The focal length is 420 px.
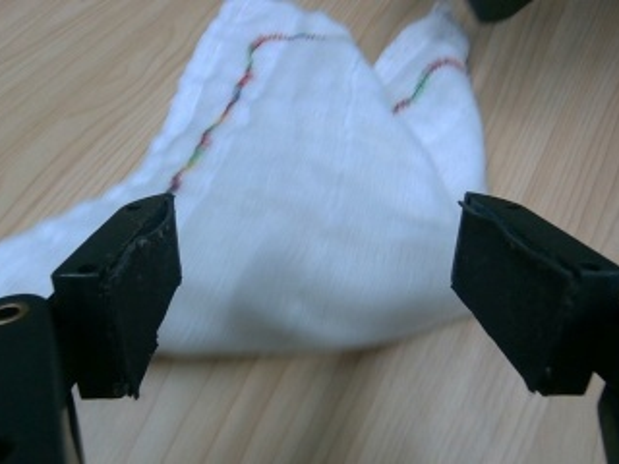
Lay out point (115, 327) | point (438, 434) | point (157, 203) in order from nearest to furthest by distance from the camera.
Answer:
point (115, 327), point (157, 203), point (438, 434)

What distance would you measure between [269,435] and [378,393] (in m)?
0.04

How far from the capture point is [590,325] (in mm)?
69

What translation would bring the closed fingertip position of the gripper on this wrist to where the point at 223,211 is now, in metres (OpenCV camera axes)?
(-0.032, -0.009, 0.021)

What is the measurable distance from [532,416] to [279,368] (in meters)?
0.08

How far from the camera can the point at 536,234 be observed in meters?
0.08

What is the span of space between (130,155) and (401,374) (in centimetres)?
14.2

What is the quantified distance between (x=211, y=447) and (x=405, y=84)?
0.530 feet

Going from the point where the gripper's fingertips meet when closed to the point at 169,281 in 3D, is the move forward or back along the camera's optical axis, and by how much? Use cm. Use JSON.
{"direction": "back", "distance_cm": 2.0}

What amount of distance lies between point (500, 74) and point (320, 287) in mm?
163

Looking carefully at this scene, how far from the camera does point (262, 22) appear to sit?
0.22m

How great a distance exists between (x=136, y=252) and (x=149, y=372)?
0.252ft

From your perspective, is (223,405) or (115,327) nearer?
(115,327)

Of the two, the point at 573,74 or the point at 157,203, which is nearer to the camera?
the point at 157,203

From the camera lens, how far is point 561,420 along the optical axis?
135 millimetres

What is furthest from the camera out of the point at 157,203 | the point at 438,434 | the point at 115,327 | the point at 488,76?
the point at 488,76

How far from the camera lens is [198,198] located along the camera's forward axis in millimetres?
142

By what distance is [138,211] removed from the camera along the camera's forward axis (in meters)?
0.09

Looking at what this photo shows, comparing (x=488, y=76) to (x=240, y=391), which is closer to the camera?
(x=240, y=391)

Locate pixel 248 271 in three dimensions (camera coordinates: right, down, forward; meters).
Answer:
(-0.017, 0.011, 0.119)

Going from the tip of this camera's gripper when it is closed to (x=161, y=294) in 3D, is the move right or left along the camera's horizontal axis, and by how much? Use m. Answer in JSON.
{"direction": "left", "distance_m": 0.036}

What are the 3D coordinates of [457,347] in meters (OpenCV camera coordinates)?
(0.050, 0.039, 0.145)

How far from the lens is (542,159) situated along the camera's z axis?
0.612ft

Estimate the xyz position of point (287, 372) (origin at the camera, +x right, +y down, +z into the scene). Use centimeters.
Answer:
(-0.8, 4.6, 13.9)

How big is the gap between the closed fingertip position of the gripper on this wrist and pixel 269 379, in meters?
0.06

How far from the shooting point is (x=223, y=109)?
18.6 cm

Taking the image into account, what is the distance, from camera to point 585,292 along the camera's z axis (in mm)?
68
